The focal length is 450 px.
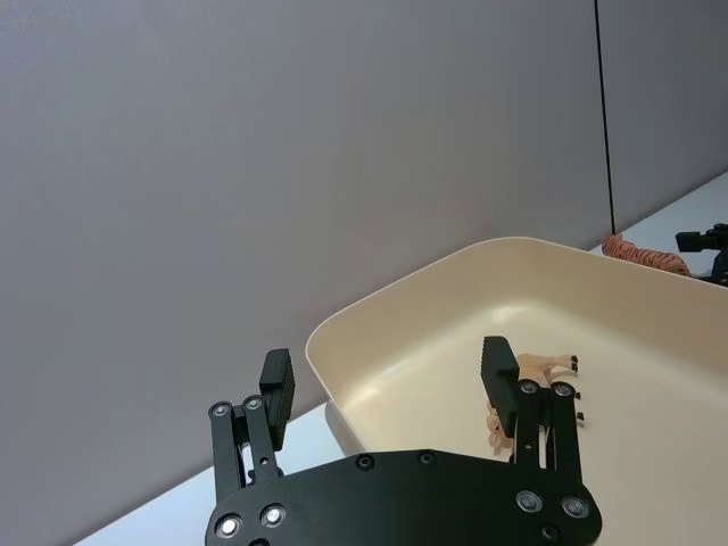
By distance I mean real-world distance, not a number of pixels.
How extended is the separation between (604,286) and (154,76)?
0.373 meters

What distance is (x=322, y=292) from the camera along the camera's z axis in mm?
396

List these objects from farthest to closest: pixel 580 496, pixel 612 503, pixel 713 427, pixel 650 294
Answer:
pixel 650 294 → pixel 713 427 → pixel 612 503 → pixel 580 496

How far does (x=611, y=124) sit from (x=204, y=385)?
51.5cm

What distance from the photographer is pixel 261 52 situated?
31.7cm

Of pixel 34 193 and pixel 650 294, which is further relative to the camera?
pixel 650 294

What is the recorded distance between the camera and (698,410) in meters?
0.311

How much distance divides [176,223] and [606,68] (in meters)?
0.472

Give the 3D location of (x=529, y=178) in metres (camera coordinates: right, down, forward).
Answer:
(0.177, -0.103, 0.474)

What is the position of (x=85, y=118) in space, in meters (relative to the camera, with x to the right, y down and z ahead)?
(-0.175, -0.099, 0.280)

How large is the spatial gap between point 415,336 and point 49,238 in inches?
11.98

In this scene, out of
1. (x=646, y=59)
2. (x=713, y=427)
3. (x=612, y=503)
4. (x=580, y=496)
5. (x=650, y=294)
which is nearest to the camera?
(x=580, y=496)

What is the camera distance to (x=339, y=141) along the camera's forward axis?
14.31 inches

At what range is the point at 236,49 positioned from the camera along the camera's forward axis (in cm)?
30.8

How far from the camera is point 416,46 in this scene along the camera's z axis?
371mm

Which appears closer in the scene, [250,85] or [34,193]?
[34,193]

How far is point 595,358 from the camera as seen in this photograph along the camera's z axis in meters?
0.373

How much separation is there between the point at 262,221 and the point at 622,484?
307 mm

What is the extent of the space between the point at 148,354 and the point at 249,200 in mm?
140

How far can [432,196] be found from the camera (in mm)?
423

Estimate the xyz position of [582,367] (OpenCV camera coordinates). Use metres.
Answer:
(0.182, 0.077, 0.368)

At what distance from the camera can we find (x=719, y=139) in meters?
0.627

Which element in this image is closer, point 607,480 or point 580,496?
point 580,496
